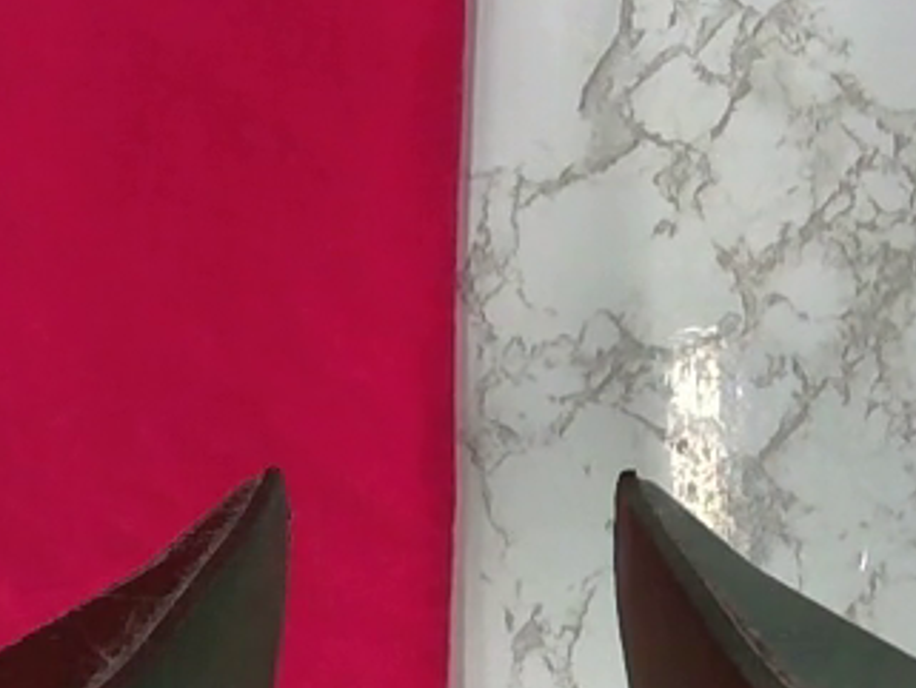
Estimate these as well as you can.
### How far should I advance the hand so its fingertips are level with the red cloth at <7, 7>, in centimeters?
Approx. 10.0cm

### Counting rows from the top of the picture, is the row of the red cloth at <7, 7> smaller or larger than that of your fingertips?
Smaller

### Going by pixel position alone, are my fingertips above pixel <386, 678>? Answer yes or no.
Yes

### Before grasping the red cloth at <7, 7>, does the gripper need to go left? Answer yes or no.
Yes

